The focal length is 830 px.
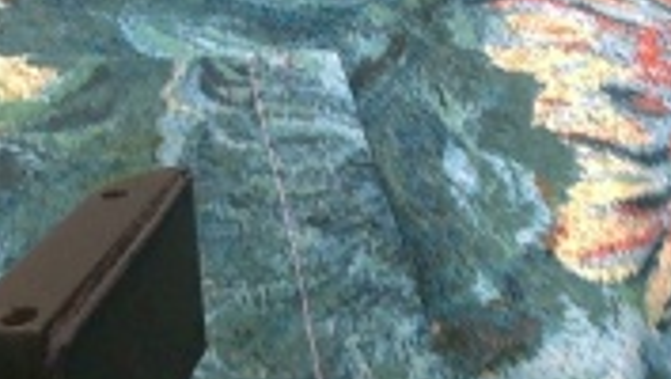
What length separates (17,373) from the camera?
0.216ft

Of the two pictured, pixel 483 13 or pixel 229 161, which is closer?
pixel 229 161

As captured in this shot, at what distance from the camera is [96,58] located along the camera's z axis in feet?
0.451

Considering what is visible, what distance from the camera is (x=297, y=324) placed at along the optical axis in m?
0.118

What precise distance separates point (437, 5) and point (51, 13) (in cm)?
7.0

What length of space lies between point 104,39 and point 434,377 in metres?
0.080

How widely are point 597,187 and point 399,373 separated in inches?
1.72

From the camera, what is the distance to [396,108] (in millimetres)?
142

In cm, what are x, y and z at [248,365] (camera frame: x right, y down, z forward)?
(-1.1, 2.4, 11.3)

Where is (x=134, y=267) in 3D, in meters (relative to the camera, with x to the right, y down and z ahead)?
(-0.018, 0.007, 0.078)

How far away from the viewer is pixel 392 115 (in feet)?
0.461

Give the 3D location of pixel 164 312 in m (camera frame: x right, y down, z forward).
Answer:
(-0.017, 0.012, 0.085)

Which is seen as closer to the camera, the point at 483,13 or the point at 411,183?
the point at 411,183

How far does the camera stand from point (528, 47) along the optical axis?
0.147 metres

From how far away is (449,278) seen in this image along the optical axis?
12.0 centimetres

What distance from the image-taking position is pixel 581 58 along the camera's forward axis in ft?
0.471

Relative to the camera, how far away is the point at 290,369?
0.373 feet

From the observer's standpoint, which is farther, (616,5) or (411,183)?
(616,5)

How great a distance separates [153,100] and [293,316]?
0.142 feet

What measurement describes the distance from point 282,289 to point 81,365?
54 mm
